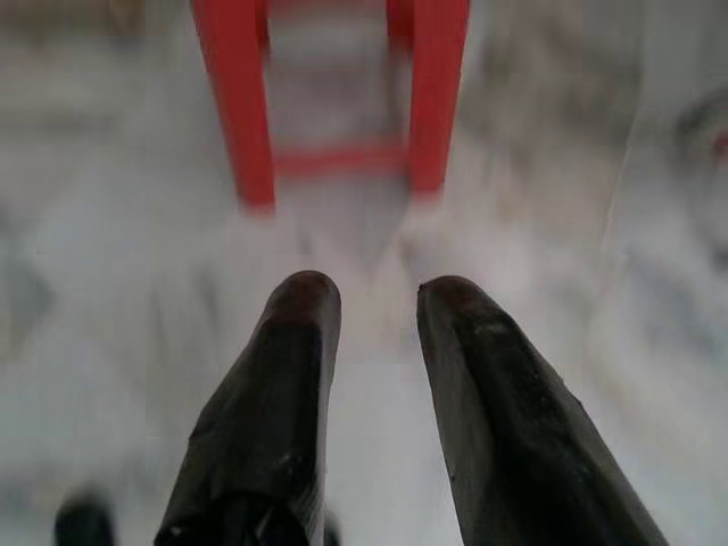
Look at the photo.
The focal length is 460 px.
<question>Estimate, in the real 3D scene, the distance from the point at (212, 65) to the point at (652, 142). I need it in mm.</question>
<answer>779 millimetres.</answer>
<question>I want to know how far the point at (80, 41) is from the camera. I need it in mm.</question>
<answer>880 millimetres.</answer>
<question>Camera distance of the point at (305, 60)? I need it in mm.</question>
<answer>874 millimetres.</answer>
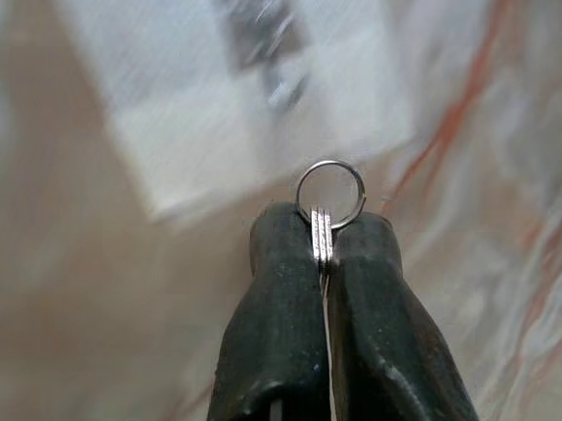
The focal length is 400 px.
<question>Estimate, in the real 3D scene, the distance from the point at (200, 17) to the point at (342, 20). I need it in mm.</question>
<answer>48 millimetres.</answer>
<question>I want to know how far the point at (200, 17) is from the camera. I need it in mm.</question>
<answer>109 millimetres.</answer>
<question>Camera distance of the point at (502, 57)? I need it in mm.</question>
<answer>183 millimetres.</answer>
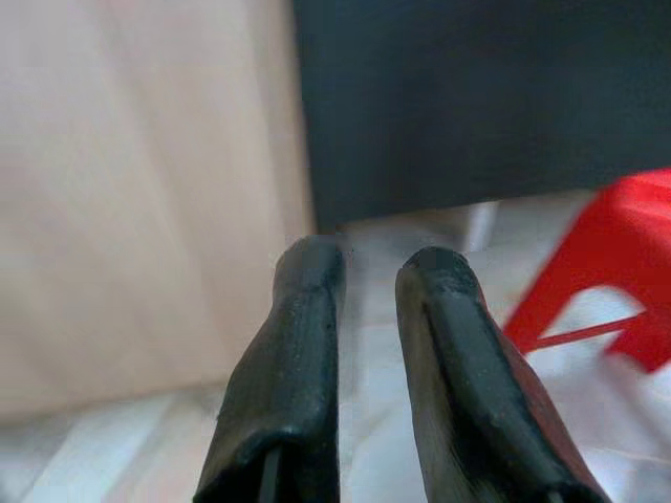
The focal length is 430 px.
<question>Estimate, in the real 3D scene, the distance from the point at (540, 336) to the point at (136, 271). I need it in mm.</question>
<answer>455 millimetres.</answer>
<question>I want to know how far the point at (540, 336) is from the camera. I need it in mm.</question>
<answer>487 millimetres.</answer>
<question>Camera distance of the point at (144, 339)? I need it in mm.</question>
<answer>533 millimetres.</answer>
